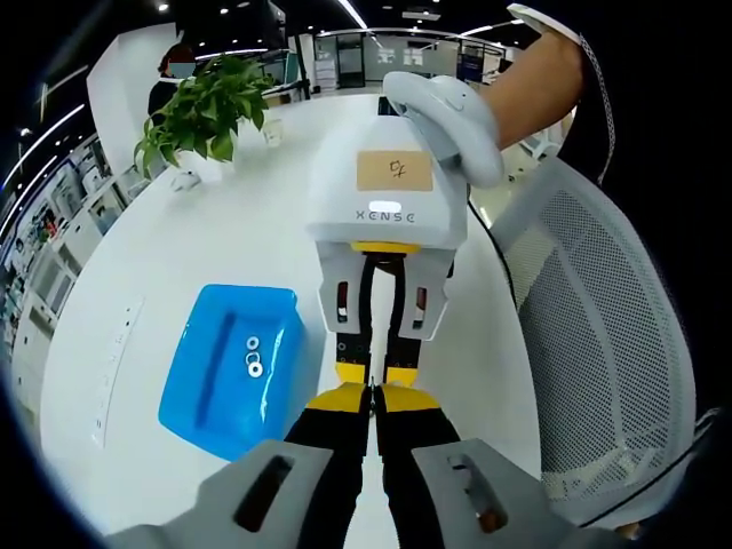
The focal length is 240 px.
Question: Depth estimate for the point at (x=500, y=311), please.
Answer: around 255 mm

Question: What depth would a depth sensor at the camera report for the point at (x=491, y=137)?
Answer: around 71 mm

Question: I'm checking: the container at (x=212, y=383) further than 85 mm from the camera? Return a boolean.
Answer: true

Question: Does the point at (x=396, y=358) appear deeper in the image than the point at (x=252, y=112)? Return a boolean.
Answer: false

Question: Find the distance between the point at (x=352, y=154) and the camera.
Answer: around 77 mm

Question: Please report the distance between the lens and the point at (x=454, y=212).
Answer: around 80 mm

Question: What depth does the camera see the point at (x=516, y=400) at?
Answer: around 187 mm

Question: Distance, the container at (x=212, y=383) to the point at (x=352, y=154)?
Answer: around 264 mm

